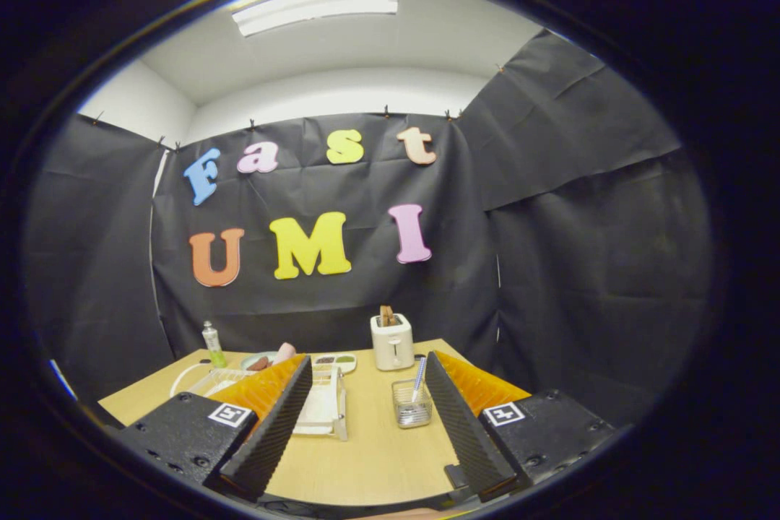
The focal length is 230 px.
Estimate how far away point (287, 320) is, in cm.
96.2
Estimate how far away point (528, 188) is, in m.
0.719
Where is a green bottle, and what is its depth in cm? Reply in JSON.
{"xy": [214, 345], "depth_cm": 65.2}
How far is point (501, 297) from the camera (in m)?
1.013
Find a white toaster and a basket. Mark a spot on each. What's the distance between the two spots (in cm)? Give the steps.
White toaster: pixel (392, 341), depth: about 66.0 cm
Basket: pixel (412, 404), depth: about 37.3 cm
Gap across the image: about 5.4 cm
Depth gap = 66.0 - 37.3 = 28.7 cm
Straight-line distance = sqrt(gap across the image^2 + depth gap^2) = sqrt(5.4^2 + 28.7^2) = 29.2 cm
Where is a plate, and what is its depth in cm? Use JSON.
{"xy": [249, 362], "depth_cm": 71.1}
